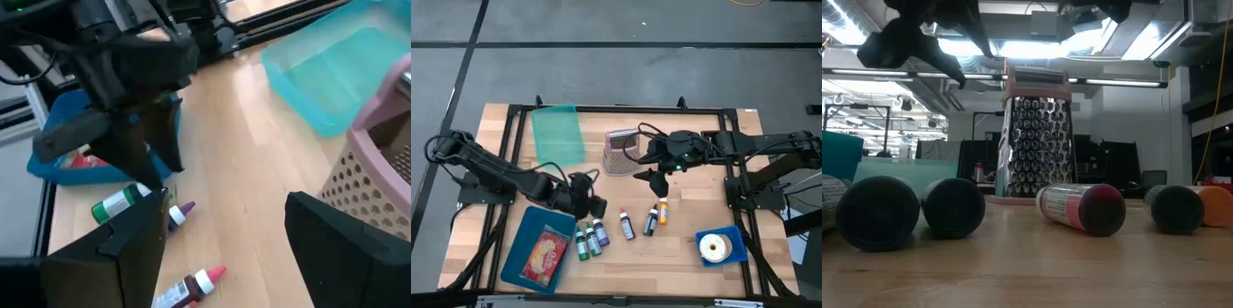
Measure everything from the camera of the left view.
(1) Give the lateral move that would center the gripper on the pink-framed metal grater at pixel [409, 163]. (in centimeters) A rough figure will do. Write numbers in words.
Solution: twenty-one centimetres right
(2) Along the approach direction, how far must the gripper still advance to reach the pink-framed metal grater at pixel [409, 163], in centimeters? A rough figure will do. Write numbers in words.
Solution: eighteen centimetres
